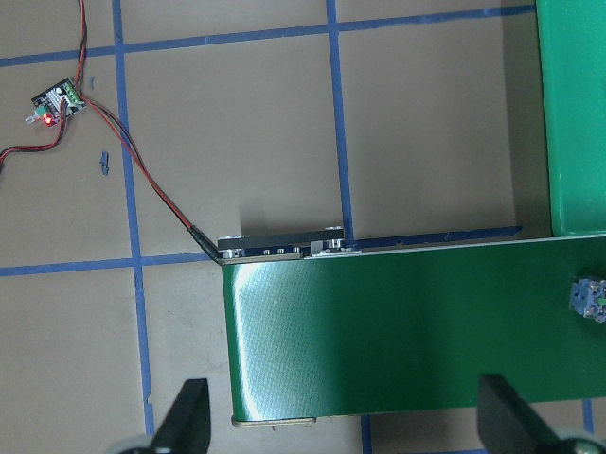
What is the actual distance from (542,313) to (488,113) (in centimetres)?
21.9

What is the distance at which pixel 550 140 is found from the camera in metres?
0.456

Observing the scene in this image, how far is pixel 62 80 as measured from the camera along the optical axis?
1.599ft

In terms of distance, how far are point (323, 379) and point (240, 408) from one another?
8.3 centimetres

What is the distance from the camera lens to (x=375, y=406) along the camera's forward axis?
413mm

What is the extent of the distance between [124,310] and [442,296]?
344 mm

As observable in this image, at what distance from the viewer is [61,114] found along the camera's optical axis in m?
0.484

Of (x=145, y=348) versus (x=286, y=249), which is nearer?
(x=286, y=249)

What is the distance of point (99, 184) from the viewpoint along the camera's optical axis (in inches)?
19.52

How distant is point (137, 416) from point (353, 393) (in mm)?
255

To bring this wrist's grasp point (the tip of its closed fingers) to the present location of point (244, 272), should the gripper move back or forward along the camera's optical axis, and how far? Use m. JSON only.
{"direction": "forward", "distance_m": 0.257}

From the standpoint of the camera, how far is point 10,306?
500 millimetres

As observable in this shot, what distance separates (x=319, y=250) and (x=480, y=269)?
0.153 metres

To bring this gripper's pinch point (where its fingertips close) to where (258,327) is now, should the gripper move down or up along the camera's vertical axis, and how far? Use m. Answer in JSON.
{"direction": "down", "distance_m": 0.037}

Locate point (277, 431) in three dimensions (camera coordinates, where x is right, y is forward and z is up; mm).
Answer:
(-31, 490, -227)

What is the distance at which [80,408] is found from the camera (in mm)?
498

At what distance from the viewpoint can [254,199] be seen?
489mm

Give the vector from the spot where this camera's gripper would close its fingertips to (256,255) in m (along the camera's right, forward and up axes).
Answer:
(-0.061, 0.269, 0.031)

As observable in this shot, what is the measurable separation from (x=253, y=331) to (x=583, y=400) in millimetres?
368

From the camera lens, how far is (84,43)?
0.496m

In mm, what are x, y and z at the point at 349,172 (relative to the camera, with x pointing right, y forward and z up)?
(49, 485, 62)

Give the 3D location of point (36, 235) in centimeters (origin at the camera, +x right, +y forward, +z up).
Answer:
(-30.6, 49.9, -0.8)

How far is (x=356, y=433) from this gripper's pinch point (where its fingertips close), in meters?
0.370

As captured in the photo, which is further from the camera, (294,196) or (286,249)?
(294,196)

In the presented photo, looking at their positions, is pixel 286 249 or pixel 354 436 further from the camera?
pixel 354 436
